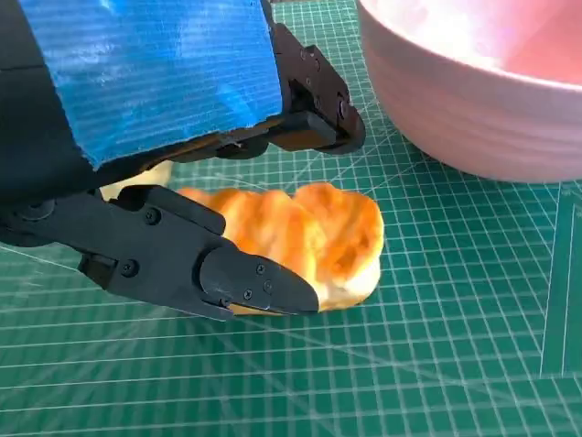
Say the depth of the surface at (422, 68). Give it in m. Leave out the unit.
0.151

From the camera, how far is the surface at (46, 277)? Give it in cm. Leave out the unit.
19.6

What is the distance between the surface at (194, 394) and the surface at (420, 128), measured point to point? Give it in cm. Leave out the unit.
16.7

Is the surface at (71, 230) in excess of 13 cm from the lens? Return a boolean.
false

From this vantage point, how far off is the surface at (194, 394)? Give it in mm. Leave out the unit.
158

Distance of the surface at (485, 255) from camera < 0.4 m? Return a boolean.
true

